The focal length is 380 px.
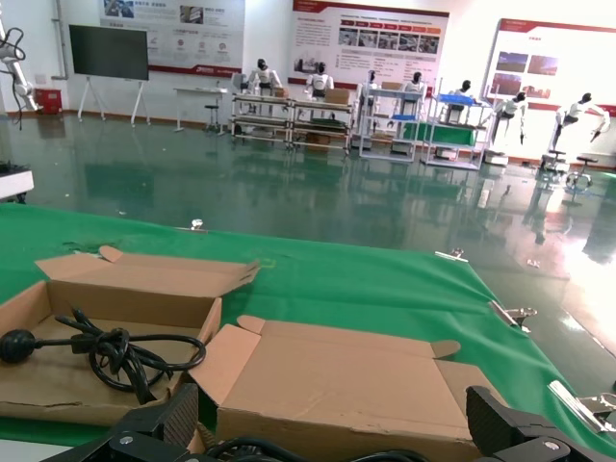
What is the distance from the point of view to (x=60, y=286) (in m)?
0.500

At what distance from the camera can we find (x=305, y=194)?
3887 millimetres

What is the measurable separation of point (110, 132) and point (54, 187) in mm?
2576

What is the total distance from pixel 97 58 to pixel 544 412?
7051 mm

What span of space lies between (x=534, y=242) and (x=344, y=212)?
1.694 meters

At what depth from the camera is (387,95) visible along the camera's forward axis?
5.417 meters

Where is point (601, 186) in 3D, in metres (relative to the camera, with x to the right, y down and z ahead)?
(4.223, -0.687, 5.409)

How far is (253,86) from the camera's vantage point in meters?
5.593

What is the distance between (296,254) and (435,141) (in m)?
5.275

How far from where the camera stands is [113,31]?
5.676m

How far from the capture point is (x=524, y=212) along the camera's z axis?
4.071 metres

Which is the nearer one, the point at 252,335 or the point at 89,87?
the point at 252,335

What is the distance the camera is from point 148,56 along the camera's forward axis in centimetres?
584.9

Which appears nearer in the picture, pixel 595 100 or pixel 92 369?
pixel 92 369

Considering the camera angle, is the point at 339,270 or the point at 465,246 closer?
the point at 339,270

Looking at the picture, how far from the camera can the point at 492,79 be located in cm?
576.1

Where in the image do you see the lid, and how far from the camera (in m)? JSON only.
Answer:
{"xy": [337, 380], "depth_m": 0.401}

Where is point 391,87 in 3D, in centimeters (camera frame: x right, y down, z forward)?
(122.6, -221.3, 567.6)
